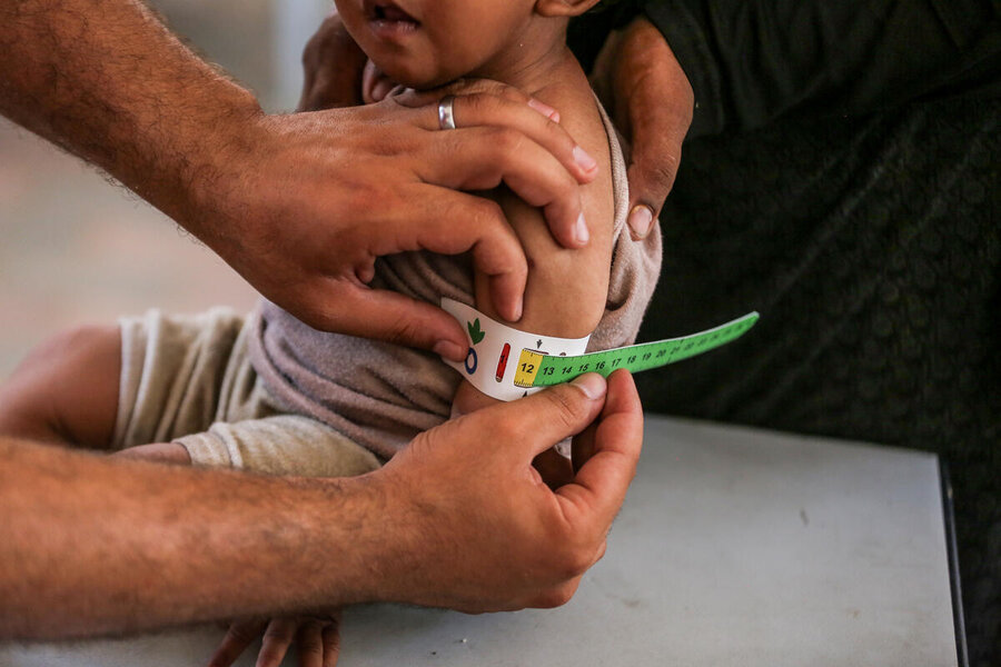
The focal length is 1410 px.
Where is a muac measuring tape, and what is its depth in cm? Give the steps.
Pixel: (564, 357)
Opposite edges: (446, 361), (755, 321)
Span in pixels = √((755 - 446)² + (361 - 321)²) = 312 px
Actual span ≈ 16.0 cm
Distance from the camera = focal length · actual span / span in pixels = 1410 · 16.0 / 312 = 72.3 cm
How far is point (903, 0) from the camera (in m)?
0.826
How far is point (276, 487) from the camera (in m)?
0.645
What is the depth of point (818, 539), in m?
0.815
